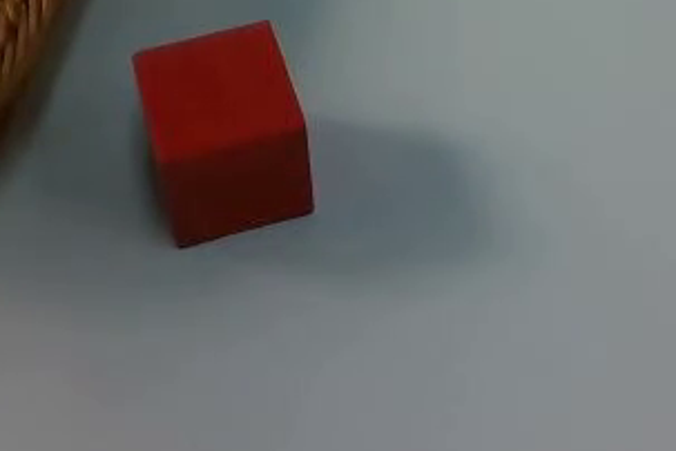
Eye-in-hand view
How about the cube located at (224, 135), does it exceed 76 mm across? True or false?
false
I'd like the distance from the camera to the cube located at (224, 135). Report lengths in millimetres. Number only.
436
